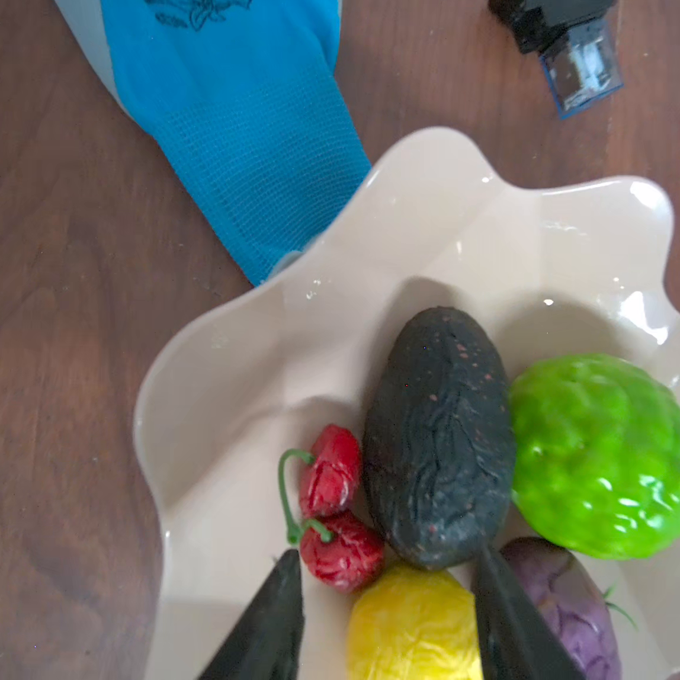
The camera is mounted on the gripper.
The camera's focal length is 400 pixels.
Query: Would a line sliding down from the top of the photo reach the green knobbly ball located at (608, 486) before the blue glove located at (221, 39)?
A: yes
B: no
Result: B: no
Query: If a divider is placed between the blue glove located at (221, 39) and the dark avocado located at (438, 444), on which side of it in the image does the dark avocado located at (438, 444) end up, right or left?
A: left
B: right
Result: B: right
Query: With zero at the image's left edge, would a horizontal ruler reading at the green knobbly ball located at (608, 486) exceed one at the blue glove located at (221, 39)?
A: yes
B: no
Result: A: yes
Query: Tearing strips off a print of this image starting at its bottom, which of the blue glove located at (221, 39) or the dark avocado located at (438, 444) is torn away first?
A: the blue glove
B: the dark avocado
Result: B: the dark avocado
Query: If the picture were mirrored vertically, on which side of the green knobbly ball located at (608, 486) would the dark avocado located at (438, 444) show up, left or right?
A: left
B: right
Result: A: left
